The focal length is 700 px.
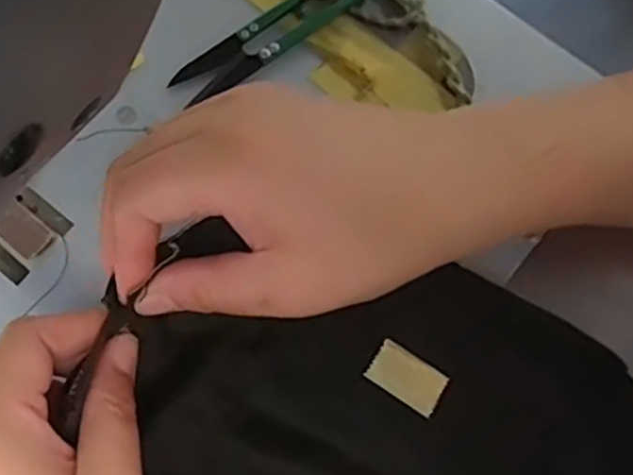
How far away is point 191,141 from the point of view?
0.207m

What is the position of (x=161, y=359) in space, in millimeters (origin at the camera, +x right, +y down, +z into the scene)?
(-56, 44, 251)

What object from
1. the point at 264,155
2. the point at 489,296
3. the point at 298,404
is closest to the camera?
the point at 264,155

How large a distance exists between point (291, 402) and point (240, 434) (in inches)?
1.01

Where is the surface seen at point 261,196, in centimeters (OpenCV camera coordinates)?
(-1.6, -1.2, 20.5)

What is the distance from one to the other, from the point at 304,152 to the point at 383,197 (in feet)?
0.104

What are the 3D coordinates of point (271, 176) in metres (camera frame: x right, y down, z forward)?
(-0.014, -0.018, 0.204)

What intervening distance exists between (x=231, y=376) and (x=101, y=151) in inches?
4.26

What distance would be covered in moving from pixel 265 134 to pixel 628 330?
0.935 ft

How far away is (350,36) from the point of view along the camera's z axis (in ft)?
1.093

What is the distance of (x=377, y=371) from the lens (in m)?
0.286

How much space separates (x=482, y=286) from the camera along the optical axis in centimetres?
30.8

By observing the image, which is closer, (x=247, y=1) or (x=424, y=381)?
(x=424, y=381)

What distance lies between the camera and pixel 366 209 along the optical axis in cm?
22.0

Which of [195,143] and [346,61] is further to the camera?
[346,61]

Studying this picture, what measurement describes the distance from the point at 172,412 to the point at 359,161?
0.365ft

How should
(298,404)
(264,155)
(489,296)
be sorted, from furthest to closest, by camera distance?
1. (489,296)
2. (298,404)
3. (264,155)

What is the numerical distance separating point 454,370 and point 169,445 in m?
0.118

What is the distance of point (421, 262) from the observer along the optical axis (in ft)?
0.751

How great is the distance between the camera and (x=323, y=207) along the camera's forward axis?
21.2 centimetres

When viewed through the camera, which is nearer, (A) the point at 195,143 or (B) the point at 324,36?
(A) the point at 195,143

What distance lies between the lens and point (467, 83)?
1.108 ft

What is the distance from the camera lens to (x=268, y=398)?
0.898 ft
